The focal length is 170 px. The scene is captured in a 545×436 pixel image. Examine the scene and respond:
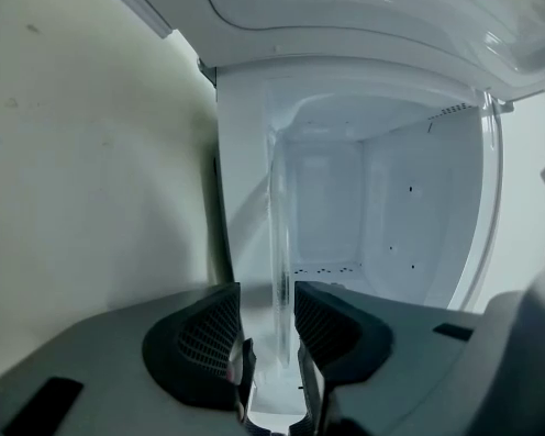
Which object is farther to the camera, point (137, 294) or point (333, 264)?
point (333, 264)

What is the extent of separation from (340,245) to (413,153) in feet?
0.81

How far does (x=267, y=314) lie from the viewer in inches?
4.82

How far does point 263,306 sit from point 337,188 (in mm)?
296

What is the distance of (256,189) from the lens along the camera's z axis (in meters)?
0.10

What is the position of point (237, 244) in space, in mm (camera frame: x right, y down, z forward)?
(-23, 18, 109)

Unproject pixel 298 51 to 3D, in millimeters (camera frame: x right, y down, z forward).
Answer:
(14, -86, 62)

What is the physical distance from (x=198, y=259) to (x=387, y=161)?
323mm

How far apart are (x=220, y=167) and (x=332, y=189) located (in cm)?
29.7

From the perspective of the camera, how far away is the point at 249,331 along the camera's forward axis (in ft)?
0.41

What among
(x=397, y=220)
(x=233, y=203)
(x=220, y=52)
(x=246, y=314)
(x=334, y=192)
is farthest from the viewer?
(x=334, y=192)

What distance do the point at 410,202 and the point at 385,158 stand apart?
0.309 feet

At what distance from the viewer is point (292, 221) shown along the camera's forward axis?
1.187 ft

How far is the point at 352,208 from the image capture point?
1.151 ft

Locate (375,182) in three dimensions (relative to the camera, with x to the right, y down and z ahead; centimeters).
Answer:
(21.0, -6.8, 30.3)

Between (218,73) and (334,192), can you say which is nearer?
(218,73)

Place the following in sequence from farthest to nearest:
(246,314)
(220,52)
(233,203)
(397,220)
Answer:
(397,220), (246,314), (233,203), (220,52)

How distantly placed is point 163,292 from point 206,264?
0.04m

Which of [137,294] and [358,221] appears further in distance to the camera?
[358,221]

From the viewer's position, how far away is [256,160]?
9.4cm

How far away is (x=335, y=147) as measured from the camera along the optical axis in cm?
31.4

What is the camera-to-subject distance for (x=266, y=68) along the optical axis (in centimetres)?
7.6

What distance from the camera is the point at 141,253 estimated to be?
60 mm
